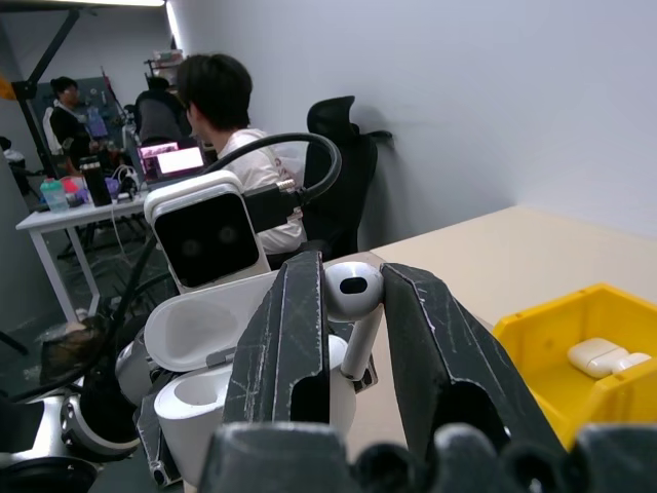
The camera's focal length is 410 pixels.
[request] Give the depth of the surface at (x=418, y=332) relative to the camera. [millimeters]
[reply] 70 mm.
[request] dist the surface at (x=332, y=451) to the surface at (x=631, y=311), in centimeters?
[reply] 48.5 cm.
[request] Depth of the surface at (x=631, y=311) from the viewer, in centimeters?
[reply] 41.0 cm.
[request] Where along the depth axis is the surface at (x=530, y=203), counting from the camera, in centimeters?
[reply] 89.6 cm.
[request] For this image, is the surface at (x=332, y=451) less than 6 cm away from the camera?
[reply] Yes.
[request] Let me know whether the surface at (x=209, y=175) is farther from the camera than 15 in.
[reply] No.
